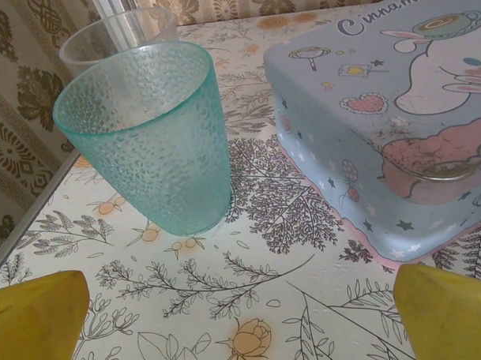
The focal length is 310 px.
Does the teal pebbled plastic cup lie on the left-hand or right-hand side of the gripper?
Left.
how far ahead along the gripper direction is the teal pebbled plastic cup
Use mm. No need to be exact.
About 48mm.
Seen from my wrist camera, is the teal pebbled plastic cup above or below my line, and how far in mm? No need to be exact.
Up by 31mm.
